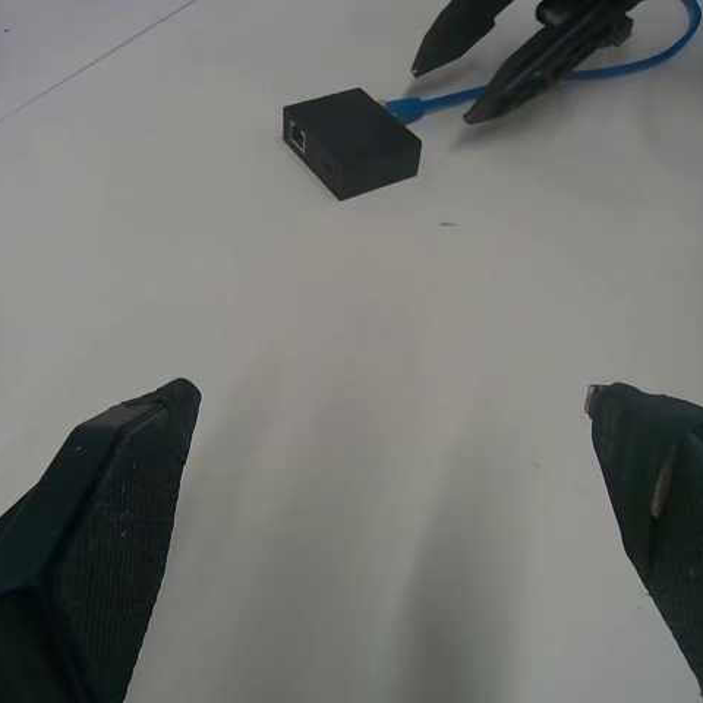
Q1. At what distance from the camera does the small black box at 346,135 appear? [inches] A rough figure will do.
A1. Somewhere near 10in.

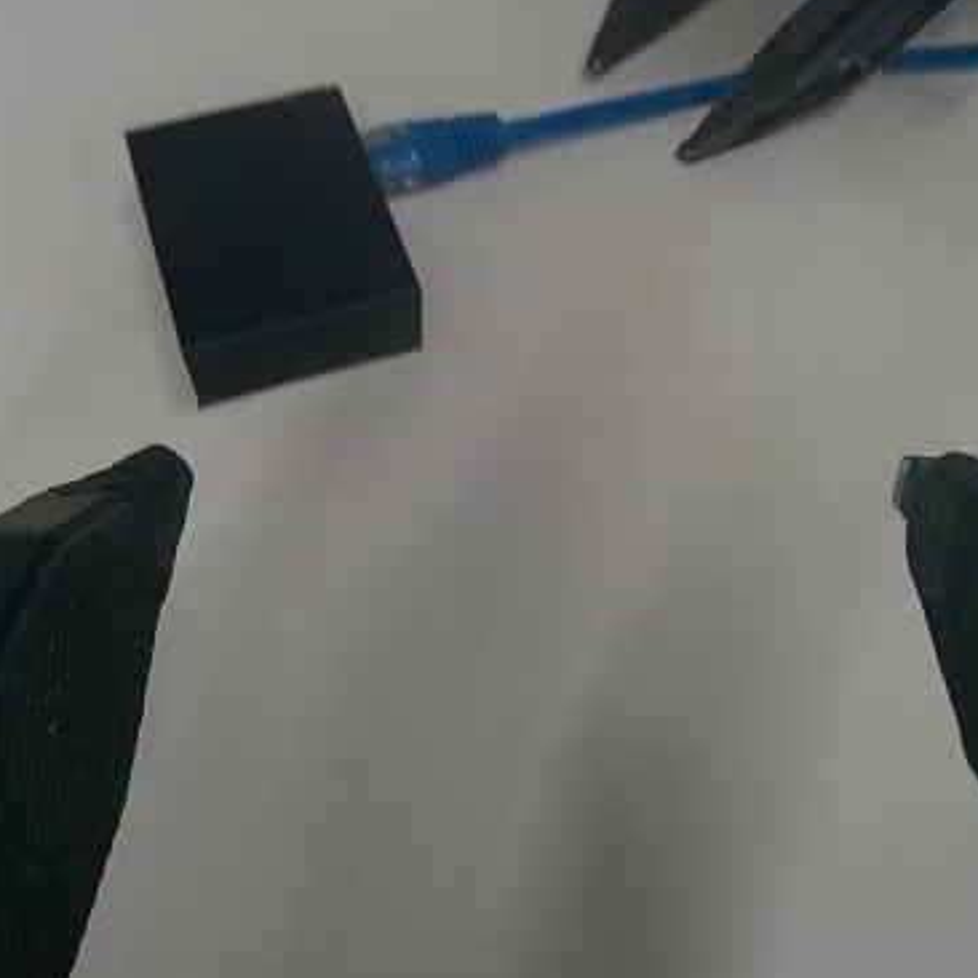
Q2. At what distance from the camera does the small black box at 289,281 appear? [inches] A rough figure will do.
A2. Somewhere near 7in.

